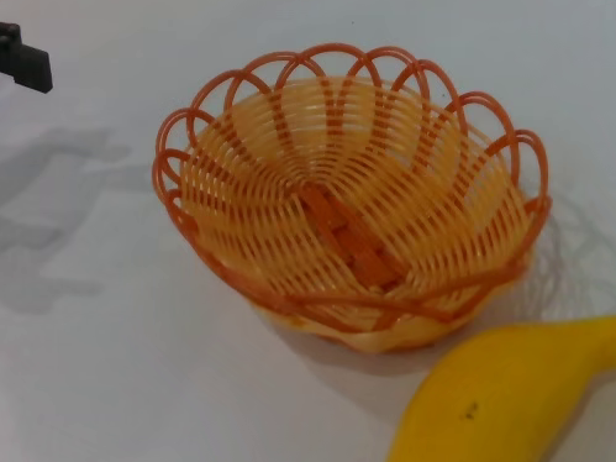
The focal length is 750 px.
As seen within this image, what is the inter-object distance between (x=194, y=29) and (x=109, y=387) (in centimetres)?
30.4

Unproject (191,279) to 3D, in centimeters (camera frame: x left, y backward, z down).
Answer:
(5.3, -33.8, 2.2)

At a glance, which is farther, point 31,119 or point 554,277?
point 31,119

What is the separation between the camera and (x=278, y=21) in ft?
1.63

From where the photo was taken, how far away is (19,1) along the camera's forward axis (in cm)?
65.9

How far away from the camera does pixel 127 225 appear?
38.0 centimetres

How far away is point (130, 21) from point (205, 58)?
0.12 meters

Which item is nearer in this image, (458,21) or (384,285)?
(384,285)

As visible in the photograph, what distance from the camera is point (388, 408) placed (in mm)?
265

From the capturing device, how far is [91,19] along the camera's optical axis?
23.33 inches

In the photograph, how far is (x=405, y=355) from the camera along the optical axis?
280 millimetres

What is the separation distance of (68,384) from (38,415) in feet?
0.05

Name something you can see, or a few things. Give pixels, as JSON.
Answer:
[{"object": "banana", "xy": [486, 446]}, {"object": "basket", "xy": [351, 211]}]

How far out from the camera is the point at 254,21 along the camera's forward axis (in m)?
0.50

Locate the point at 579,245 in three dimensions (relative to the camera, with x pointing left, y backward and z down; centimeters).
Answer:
(-10.7, -29.9, 0.6)

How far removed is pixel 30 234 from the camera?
1.297ft

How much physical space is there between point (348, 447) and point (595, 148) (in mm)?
181
